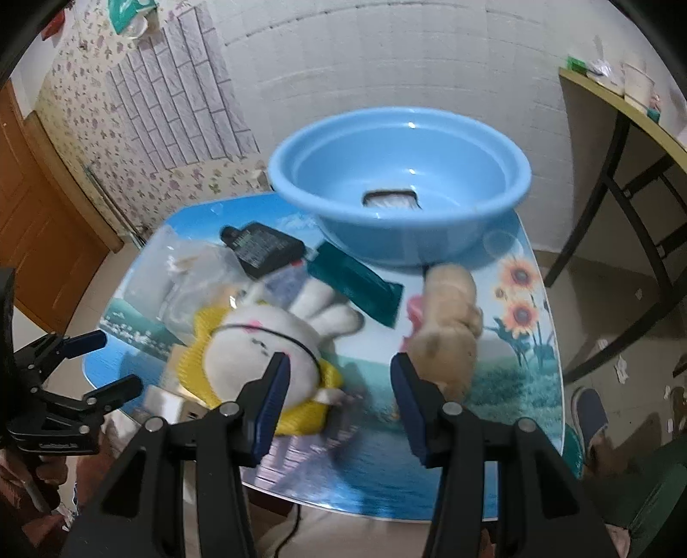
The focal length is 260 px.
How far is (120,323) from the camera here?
27.4 cm

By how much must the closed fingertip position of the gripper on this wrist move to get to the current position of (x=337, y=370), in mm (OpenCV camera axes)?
(-4, 26, 68)

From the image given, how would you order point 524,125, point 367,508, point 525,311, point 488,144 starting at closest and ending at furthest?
point 367,508 → point 525,311 → point 488,144 → point 524,125

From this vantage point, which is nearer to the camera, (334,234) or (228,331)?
(228,331)

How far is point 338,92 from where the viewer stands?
54.8cm

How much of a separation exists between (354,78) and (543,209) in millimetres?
689

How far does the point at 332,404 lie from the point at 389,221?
0.134 metres

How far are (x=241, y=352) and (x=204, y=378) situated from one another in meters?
0.039

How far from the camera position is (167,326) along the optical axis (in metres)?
0.182

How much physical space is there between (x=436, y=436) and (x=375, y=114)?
0.359 metres

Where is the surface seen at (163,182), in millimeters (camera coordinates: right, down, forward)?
(-827, -498, 950)

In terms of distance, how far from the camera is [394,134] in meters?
0.304

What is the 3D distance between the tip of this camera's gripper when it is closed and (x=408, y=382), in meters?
0.046

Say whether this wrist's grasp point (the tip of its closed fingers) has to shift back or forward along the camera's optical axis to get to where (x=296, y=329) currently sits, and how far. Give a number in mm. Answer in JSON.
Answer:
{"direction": "forward", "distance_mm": 41}

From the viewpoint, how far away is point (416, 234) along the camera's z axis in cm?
18.7

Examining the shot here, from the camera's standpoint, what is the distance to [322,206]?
16.7 cm

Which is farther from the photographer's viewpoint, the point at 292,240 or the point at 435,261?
the point at 292,240

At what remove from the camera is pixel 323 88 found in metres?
0.545

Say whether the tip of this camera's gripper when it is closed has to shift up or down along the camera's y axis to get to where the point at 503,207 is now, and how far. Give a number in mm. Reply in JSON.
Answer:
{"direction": "up", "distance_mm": 91}

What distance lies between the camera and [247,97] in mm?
592

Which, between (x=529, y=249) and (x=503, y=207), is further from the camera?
(x=529, y=249)

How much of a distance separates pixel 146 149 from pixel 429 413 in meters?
1.301

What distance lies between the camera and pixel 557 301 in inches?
28.68

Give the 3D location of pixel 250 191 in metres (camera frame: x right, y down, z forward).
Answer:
(-0.351, -0.377, 0.923)

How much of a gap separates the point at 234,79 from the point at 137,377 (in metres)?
0.799

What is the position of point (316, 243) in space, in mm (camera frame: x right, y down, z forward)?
(-27, -51, 287)

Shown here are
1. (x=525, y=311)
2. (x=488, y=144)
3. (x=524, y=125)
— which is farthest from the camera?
(x=524, y=125)
